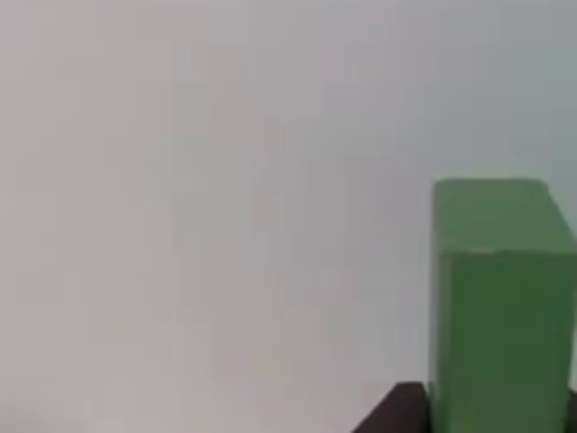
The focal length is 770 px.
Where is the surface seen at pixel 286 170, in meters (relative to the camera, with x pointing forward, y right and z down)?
(0.147, 0.000, -0.008)

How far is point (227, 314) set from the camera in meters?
0.159

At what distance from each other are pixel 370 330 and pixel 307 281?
0.016 meters

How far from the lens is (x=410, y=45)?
13.4 cm

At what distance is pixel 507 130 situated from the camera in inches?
5.21

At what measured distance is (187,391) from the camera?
0.547 feet

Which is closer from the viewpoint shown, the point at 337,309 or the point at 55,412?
the point at 337,309

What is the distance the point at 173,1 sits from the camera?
145mm

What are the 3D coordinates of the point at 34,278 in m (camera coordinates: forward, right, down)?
(0.170, -0.053, 0.014)

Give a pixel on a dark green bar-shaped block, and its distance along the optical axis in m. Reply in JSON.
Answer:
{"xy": [502, 347], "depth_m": 0.076}

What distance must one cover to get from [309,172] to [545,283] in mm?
77

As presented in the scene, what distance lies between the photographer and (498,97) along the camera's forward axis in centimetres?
13.1

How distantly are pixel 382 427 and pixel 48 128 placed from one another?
101 millimetres

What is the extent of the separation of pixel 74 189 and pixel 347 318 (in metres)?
0.060

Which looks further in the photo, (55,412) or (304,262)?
(55,412)

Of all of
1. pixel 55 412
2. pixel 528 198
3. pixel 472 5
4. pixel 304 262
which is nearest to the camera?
pixel 528 198

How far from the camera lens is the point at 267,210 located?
15.0 centimetres

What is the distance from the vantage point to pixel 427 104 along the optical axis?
0.135 m
